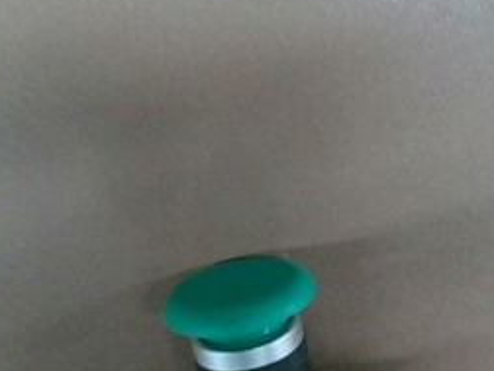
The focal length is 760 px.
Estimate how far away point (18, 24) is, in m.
0.193
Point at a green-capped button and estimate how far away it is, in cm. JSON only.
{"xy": [240, 303], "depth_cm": 19.1}
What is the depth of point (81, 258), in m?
0.208
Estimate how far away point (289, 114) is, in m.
0.201
